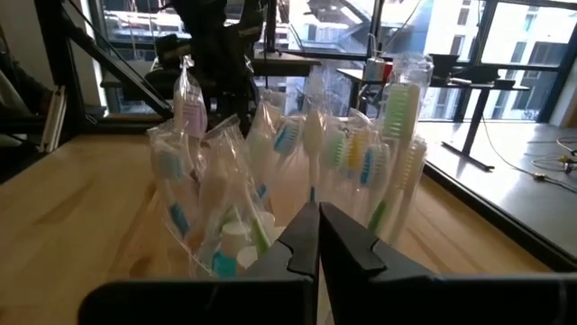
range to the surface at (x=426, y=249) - 0.4 m
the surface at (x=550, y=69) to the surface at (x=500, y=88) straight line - 2.1 m
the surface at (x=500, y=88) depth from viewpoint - 2.7 m
